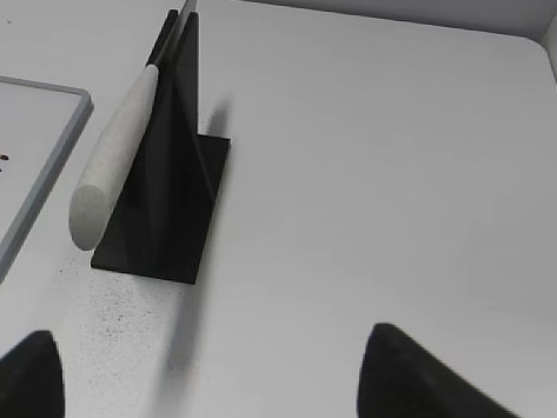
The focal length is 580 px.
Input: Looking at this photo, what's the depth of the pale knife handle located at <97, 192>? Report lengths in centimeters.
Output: 26.8
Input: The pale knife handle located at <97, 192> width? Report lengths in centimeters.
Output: 2.1
